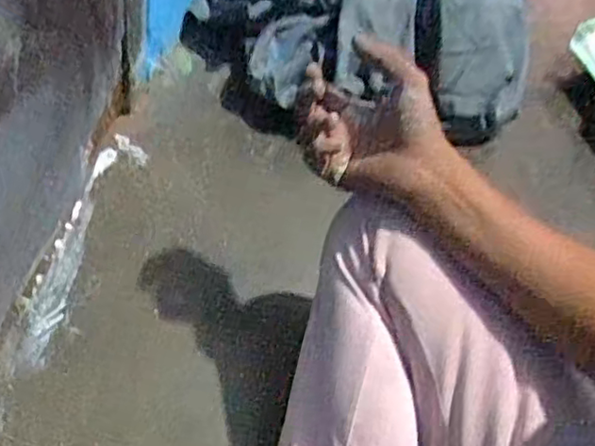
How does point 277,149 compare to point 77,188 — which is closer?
point 77,188

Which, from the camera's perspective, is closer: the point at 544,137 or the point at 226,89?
the point at 226,89

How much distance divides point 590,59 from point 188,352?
0.673 metres

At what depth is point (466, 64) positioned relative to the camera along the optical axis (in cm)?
84.1

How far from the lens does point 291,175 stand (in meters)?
0.778

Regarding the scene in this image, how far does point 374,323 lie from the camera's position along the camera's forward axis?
0.517 metres

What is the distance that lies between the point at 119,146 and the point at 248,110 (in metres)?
0.168

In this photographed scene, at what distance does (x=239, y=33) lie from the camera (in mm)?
865

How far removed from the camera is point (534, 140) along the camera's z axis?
0.917 metres

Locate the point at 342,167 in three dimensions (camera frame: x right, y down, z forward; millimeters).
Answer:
(33, -42, 535)

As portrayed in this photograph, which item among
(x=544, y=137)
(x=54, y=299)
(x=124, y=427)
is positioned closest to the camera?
(x=124, y=427)

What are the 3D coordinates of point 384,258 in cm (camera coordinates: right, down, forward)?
(6.5, 2.9, 51.8)

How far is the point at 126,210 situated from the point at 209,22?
0.303 meters

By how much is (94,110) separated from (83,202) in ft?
0.346

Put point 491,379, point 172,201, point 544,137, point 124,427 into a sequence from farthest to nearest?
point 544,137 → point 172,201 → point 124,427 → point 491,379

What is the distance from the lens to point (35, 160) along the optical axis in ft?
1.816

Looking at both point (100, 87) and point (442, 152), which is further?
point (100, 87)

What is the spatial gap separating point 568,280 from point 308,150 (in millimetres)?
212

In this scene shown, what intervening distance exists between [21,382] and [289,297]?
0.293 metres

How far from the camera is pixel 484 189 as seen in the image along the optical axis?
1.676ft

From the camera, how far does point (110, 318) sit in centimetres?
64.7

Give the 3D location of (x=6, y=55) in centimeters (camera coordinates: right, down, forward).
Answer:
(-20.5, -11.8, 44.3)

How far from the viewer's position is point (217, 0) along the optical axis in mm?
881
